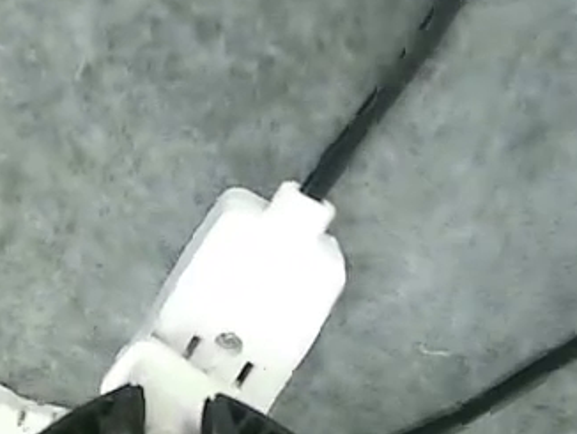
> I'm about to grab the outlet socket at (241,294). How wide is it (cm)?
2.8 cm
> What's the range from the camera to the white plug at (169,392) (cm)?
13.9 cm
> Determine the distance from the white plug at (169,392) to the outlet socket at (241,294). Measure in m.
0.021 m
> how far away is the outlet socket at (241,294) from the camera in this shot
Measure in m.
0.142 m
